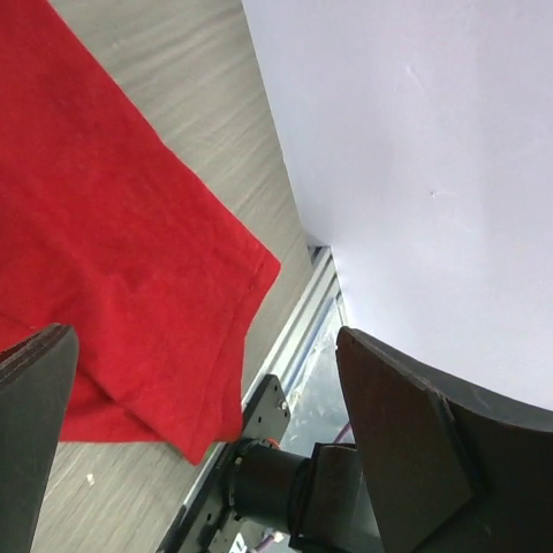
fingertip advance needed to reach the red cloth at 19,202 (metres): 0.09
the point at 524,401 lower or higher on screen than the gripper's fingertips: lower
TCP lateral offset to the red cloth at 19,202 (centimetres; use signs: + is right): -9
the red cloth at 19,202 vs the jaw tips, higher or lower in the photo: higher
